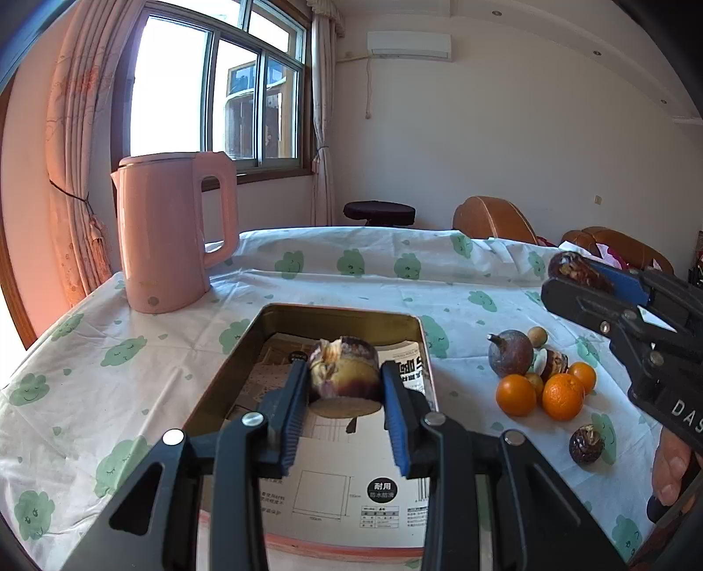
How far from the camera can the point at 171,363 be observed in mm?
226

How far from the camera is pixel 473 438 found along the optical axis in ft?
0.23

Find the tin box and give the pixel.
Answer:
(418, 334)

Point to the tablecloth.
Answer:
(109, 352)

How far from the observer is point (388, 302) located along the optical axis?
0.35 meters

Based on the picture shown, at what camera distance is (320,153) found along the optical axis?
2083 millimetres

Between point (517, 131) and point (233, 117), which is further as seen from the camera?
point (517, 131)

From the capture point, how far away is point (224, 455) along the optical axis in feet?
0.19

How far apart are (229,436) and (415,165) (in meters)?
2.58

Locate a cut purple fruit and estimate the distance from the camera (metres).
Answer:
(344, 374), 0.103 metres

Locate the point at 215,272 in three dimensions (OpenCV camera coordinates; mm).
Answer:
(-216, -48, 413)

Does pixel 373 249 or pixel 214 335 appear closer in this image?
pixel 214 335

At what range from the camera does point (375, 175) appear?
2.34 metres

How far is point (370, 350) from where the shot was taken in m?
0.12

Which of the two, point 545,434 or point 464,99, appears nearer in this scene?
point 545,434

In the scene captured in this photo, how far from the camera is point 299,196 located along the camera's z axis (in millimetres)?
2089

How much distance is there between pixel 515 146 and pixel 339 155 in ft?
5.58

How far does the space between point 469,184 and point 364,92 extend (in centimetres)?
131.9

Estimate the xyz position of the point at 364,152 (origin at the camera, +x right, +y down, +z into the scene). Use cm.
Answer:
(19.4, -140.1, 225.8)

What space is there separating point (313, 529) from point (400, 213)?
2080 millimetres
